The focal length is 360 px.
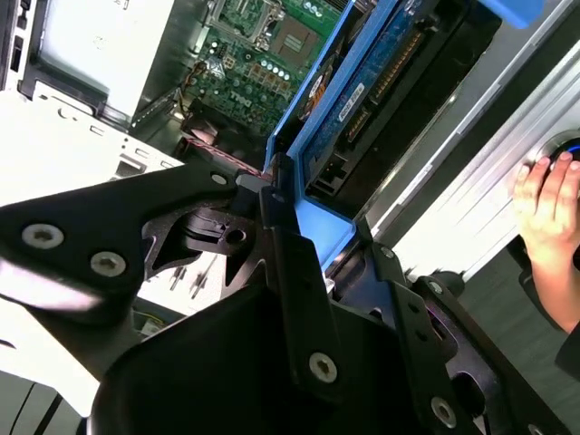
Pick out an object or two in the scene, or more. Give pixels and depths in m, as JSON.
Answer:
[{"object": "disk", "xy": [372, 100], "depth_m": 0.125}]

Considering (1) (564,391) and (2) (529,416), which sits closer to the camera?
(2) (529,416)

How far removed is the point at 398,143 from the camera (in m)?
0.13

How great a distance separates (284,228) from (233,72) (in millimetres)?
355

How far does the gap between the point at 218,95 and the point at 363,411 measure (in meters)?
0.41

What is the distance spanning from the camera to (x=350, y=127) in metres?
0.13

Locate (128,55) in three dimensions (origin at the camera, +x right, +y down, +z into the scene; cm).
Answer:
(-12.2, -12.1, 26.9)

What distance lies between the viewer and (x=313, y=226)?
5.38 inches

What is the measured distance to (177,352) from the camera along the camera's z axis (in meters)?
0.06

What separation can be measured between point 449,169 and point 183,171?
25.8cm

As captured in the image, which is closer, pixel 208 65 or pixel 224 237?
pixel 224 237

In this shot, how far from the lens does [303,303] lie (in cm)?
7.8

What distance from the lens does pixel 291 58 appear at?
39.9 cm

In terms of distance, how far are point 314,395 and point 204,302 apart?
59.0 centimetres

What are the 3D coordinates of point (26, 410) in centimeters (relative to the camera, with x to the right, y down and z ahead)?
(-75.5, 56.3, 102.3)

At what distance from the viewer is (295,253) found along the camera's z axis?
0.09 m

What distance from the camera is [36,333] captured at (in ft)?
0.21

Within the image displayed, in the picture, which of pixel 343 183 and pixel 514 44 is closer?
pixel 343 183
